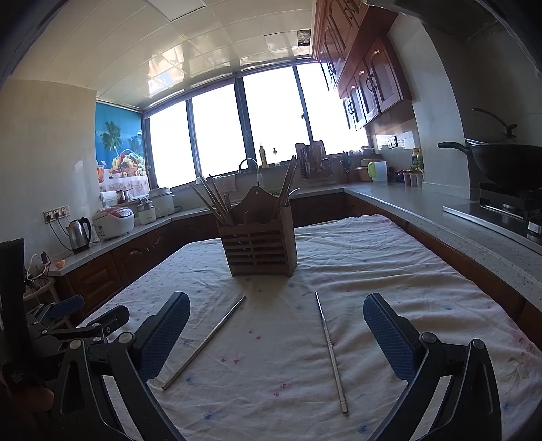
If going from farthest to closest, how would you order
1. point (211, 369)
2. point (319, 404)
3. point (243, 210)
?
point (243, 210) > point (211, 369) > point (319, 404)

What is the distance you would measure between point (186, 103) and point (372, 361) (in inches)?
109.75

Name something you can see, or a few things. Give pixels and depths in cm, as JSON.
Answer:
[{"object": "wooden holder", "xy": [259, 248], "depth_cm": 41.4}]

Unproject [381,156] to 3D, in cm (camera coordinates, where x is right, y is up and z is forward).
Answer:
(105.3, 75.7, 178.3)

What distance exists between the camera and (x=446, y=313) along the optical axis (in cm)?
18.9

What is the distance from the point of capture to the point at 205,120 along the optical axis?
6.867 feet

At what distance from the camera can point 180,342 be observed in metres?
0.25

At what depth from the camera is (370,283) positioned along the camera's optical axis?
1.042ft

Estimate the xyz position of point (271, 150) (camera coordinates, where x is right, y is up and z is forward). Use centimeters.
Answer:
(-3.9, 84.2, 201.0)

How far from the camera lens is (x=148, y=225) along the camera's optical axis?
150.7cm

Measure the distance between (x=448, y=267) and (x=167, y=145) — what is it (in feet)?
9.13

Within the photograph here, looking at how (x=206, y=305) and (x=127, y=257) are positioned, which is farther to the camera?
(x=127, y=257)

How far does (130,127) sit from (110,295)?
2.04 metres

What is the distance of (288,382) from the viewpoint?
173 mm

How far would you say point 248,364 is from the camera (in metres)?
0.20

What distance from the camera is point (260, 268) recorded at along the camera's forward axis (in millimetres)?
429

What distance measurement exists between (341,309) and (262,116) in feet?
7.31

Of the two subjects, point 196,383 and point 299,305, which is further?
point 299,305
